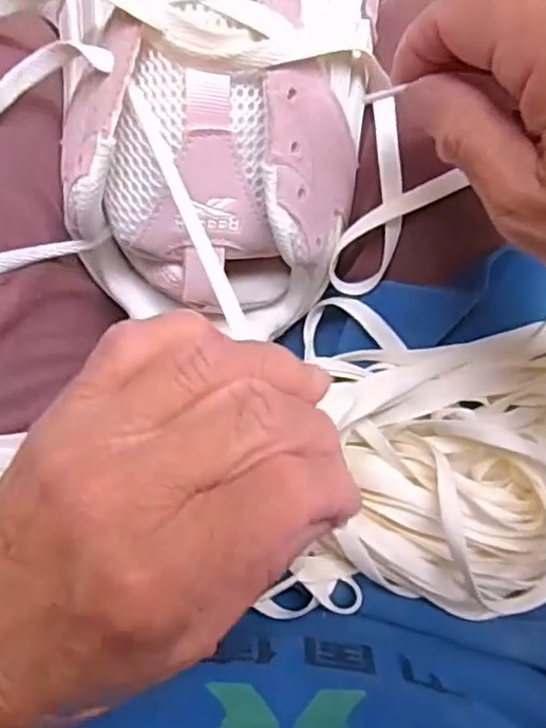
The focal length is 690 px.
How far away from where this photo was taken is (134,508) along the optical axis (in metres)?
0.15

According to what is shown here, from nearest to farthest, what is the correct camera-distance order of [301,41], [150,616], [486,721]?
[150,616] → [301,41] → [486,721]

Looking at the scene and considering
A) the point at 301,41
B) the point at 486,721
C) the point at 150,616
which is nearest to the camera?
the point at 150,616

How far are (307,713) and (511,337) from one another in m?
0.17

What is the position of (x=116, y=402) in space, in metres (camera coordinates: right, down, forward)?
(-0.038, 0.010, 0.167)

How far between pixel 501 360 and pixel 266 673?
0.519ft

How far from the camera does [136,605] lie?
0.466 feet

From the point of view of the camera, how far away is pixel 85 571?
14.7 centimetres

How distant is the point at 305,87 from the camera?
0.816ft

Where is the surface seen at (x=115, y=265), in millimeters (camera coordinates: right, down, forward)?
(-68, -42, 296)

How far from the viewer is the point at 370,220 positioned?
285 mm

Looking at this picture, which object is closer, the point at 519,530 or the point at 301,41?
the point at 301,41

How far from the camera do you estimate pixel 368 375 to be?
0.966 feet

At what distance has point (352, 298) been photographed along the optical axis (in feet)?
0.99

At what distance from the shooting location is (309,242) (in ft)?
0.88

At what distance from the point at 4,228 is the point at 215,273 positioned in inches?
4.02

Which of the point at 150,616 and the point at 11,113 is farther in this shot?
the point at 11,113

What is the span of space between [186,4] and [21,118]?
7.8cm

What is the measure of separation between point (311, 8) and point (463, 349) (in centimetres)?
14.4

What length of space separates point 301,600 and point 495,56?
0.23 m

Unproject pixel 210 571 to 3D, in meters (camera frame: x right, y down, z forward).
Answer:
(-0.014, 0.045, 0.149)

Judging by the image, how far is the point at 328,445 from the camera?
0.19 meters
